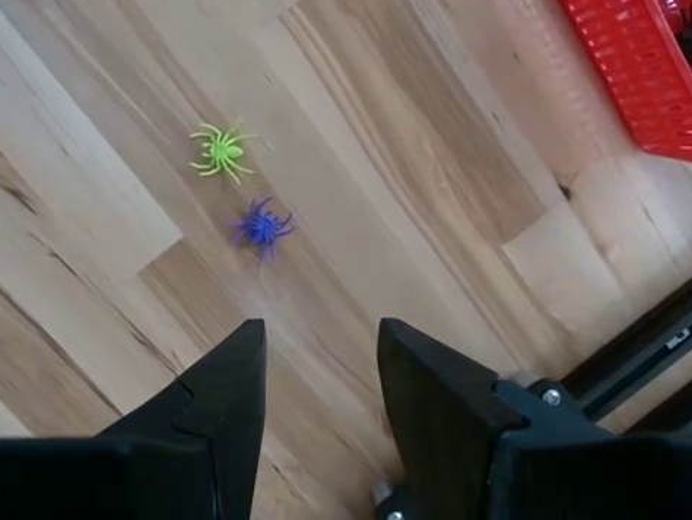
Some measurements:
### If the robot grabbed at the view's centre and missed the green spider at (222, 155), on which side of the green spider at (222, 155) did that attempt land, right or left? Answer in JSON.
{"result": "right"}

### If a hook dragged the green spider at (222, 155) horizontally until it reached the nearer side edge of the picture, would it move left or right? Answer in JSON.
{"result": "left"}

